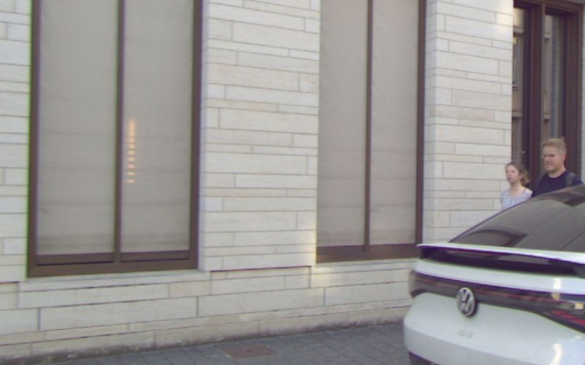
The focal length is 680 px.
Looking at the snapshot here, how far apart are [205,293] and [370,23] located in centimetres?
309

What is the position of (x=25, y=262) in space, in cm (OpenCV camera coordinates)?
(-204, 60, 576)

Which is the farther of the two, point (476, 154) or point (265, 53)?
point (476, 154)

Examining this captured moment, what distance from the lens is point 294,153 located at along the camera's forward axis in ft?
21.1

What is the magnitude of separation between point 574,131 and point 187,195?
4.86 meters

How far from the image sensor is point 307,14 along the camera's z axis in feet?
21.2

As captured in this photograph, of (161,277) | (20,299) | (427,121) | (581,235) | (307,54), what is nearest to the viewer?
(581,235)

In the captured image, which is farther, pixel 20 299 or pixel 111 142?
pixel 111 142

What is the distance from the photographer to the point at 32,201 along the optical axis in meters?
5.83

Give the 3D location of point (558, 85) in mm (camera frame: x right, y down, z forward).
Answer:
(3397, -1212, 8281)

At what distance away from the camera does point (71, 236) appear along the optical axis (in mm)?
5938

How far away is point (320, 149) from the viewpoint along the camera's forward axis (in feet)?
22.3

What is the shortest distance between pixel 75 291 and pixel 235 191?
1.49 meters

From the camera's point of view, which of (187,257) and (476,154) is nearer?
(187,257)

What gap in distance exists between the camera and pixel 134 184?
615 cm

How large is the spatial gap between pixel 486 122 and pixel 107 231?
157 inches

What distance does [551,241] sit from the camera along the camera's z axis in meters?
3.01

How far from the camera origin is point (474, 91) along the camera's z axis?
722 cm

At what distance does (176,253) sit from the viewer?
624 cm

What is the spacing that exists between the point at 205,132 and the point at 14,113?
1.44m

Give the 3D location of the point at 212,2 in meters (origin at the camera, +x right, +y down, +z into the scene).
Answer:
(-0.66, -1.50, 6.09)

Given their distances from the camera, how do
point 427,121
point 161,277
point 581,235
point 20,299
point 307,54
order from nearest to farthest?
point 581,235
point 20,299
point 161,277
point 307,54
point 427,121

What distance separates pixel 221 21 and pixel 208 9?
15 cm
